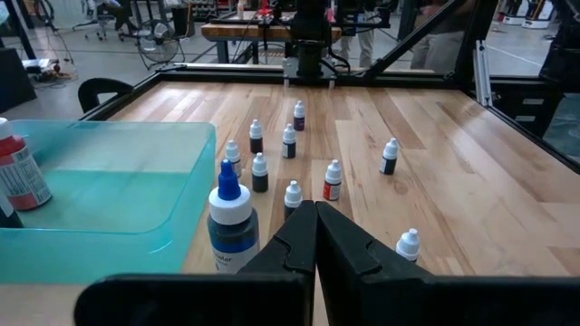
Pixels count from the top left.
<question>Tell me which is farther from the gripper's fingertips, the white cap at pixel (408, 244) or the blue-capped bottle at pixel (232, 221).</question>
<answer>the white cap</answer>
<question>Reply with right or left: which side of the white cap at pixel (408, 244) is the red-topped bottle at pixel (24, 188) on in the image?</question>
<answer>left</answer>
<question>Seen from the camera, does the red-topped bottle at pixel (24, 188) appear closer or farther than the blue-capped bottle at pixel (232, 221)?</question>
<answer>farther</answer>
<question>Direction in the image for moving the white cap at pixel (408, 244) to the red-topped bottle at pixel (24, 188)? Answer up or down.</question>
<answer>up</answer>
